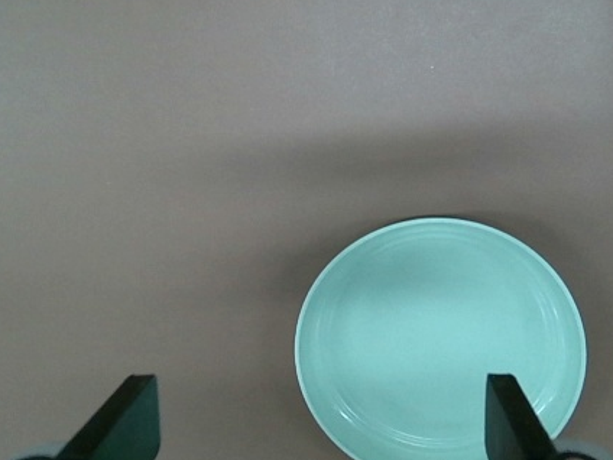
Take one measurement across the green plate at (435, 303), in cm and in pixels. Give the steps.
Actual size: about 19.6 cm
Edges: (323, 427), (554, 273)
Apparent size = sqrt((554 - 323)^2 + (427 - 273)^2) = 278 px
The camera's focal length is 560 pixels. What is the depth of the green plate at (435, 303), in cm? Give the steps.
Distance from the camera = focal length * actual size / apparent size = 560 * 19.6 / 278 = 39.5 cm
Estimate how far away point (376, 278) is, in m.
0.397
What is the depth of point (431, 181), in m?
0.388
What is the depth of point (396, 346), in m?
0.406
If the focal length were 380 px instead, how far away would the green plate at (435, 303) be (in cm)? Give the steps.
Distance from the camera = focal length * actual size / apparent size = 380 * 19.6 / 278 = 26.8 cm
